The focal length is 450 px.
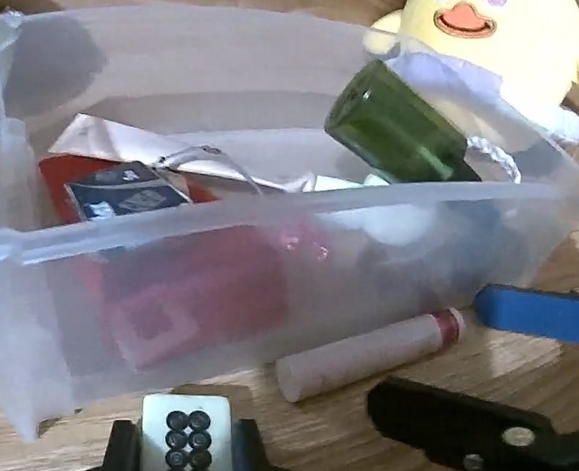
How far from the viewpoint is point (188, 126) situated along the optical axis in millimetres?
249

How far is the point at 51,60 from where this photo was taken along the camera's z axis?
0.18 m

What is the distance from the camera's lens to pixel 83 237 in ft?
0.24

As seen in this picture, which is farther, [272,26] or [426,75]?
[426,75]

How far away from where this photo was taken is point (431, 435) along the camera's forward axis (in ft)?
0.35

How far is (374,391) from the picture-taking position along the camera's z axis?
12.3cm

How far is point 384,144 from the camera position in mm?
187

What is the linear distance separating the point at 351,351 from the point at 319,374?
0.02 metres

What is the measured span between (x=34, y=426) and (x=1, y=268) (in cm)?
6.9

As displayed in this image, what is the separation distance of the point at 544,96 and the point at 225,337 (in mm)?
281

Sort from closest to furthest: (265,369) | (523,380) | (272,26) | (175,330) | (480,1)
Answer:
1. (175,330)
2. (265,369)
3. (523,380)
4. (272,26)
5. (480,1)

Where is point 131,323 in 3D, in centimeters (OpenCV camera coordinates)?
(-3.6, 2.0, 9.7)

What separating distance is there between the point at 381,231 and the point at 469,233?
0.155ft

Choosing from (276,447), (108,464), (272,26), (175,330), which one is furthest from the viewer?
(272,26)

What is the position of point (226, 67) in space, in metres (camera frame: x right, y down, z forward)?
(-0.030, -0.093, 0.235)

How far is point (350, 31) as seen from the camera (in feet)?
0.84

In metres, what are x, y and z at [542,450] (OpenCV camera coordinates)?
(0.058, 0.042, 0.079)

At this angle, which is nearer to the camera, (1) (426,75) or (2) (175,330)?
(2) (175,330)

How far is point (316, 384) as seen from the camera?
140mm

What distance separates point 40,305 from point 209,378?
0.08 metres

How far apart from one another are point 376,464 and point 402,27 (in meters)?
0.34

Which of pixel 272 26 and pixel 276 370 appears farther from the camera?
pixel 272 26

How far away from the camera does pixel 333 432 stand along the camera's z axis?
139mm
